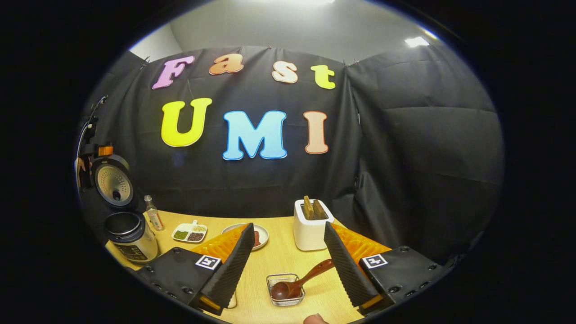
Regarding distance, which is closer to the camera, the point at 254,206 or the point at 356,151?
the point at 254,206

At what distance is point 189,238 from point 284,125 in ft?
2.844

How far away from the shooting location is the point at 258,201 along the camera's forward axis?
0.850 m

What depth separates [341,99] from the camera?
3.301 feet

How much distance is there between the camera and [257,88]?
80.3 cm

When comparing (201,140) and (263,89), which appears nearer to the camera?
(201,140)

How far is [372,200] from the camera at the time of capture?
79.3 cm

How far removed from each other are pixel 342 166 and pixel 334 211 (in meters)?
0.380

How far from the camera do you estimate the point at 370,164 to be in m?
0.861

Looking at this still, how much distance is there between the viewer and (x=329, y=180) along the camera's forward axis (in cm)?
100.7

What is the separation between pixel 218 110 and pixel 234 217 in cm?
74.2

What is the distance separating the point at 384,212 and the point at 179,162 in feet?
4.149

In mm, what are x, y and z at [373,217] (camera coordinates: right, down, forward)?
(526, 370, 737)

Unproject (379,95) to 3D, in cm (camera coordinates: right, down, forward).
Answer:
(62.5, -54.6, 75.4)

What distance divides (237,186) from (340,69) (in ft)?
4.658

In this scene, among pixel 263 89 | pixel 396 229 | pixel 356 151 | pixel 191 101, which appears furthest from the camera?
pixel 356 151

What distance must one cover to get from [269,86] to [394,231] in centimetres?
129.0

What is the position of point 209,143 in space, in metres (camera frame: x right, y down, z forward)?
(-0.458, -0.136, 0.731)

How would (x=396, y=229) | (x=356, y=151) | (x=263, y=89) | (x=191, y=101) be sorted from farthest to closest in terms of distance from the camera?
1. (x=356, y=151)
2. (x=263, y=89)
3. (x=191, y=101)
4. (x=396, y=229)

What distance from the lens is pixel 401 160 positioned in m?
0.641

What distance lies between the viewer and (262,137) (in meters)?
0.829

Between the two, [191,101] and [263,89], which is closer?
[191,101]

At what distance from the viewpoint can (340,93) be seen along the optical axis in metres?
1.012
